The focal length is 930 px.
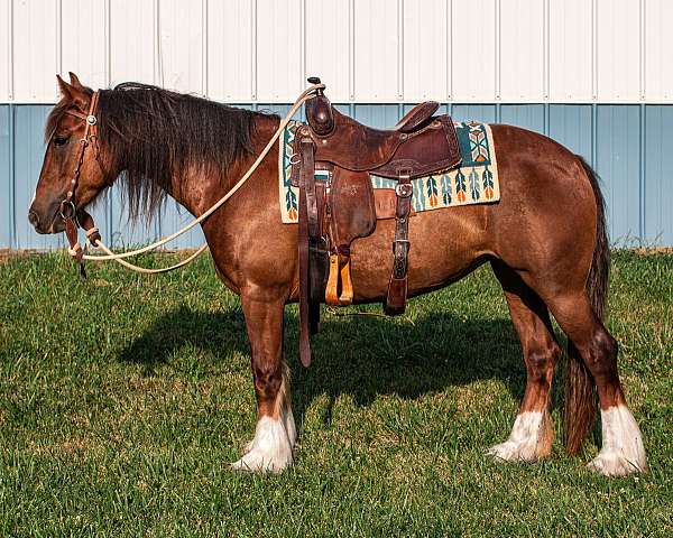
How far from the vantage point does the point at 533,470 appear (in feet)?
17.0

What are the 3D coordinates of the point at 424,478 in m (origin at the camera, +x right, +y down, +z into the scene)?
(0.48, 1.14, 5.09)

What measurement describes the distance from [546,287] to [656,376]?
240cm

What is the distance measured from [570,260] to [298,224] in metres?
1.49

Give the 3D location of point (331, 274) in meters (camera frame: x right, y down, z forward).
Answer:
(-0.03, 0.03, 5.08)

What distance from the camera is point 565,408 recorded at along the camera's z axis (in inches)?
215

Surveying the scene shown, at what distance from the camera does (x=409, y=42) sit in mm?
11172

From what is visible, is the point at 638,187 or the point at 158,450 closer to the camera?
the point at 158,450

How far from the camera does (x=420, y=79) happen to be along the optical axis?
11.2m

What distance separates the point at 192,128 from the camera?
17.1ft

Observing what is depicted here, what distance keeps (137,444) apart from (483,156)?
8.92 ft

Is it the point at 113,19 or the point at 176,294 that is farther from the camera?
the point at 113,19

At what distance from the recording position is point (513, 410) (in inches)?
247

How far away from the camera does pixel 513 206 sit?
5062mm

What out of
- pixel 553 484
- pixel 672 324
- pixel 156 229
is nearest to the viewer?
pixel 553 484

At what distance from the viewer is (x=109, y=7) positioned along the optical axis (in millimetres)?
11148

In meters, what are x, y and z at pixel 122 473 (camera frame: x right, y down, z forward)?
(-1.18, 1.13, 5.13)

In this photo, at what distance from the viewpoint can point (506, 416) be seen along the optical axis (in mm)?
6133

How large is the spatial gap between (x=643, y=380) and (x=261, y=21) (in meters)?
6.52

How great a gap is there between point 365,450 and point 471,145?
75.4 inches

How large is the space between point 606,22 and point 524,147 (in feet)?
22.5

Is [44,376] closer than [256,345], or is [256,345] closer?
[256,345]

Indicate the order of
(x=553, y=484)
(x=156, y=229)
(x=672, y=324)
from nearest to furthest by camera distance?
(x=553, y=484) < (x=672, y=324) < (x=156, y=229)
